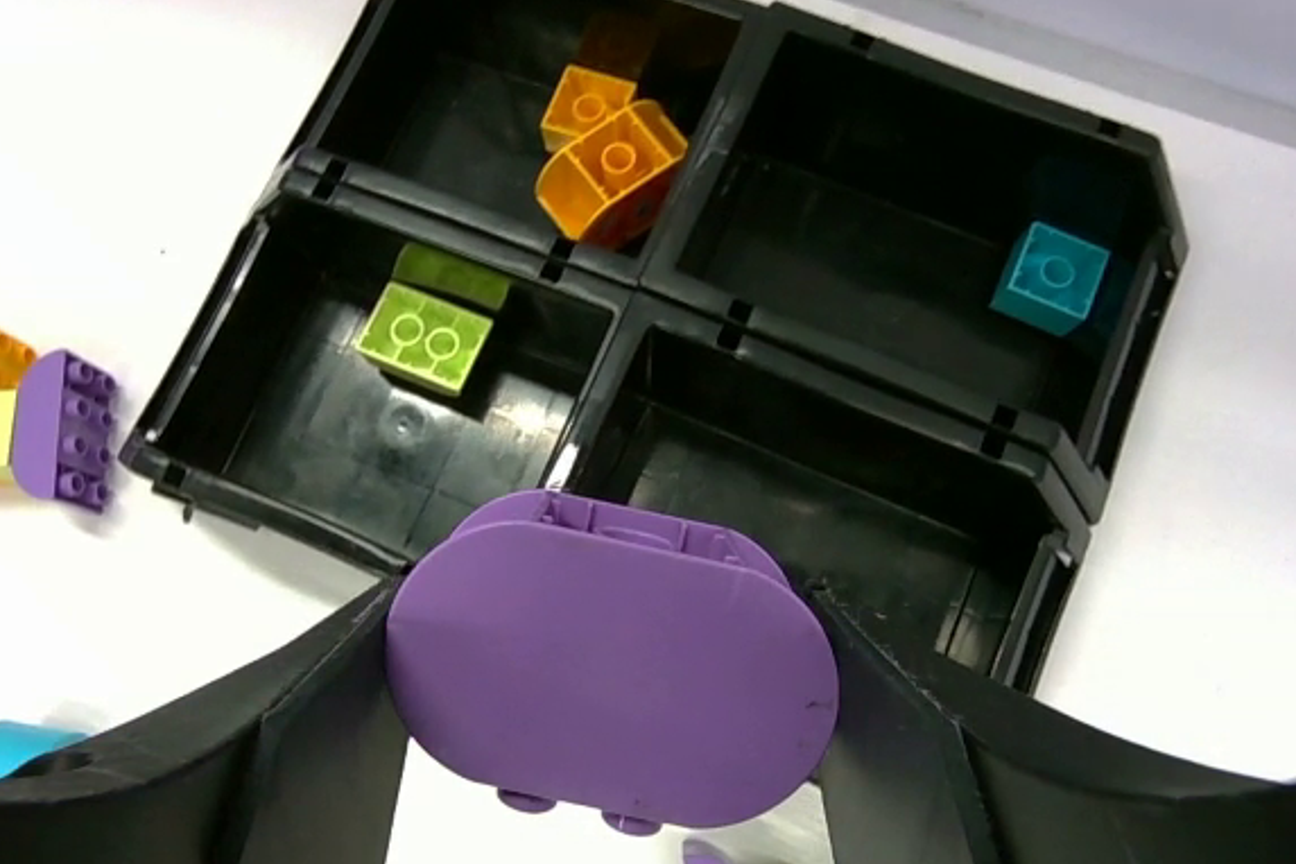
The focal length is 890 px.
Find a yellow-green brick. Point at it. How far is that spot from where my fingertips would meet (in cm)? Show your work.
Where the fingertips would meet: at (607, 601), depth ≈ 14.9 cm
Yellow-green brick: at (437, 329), depth ≈ 35.9 cm
Forward = object depth - fingertip depth = 35.9 - 14.9 = 21.0 cm
Right of the fingertips ≈ -6.8 cm
Down from the fingertips ≈ -8.0 cm
Distance = sqrt(forward^2 + right^2 + down^2) = sqrt(21.0^2 + (-6.8)^2 + (-8.0)^2) = 23.5 cm
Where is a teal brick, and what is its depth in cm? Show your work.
Pixel: (1050, 277)
Edges: (1032, 324), (1070, 234)
Apparent size = sqrt((1070 - 1032)^2 + (324 - 234)^2) = 98 px
Actual size ≈ 3.7 cm
Depth = focal length * actual size / apparent size = 890 * 3.7 / 98 = 33.6 cm
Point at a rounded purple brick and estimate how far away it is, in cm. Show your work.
Pixel: (611, 666)
Edges: (387, 618), (836, 714)
Apparent size = sqrt((836 - 387)^2 + (714 - 618)^2) = 459 px
Actual size ≈ 6.0 cm
Depth = focal length * actual size / apparent size = 890 * 6.0 / 459 = 11.6 cm
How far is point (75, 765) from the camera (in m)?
0.074
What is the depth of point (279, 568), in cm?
36.3
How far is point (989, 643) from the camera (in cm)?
31.0
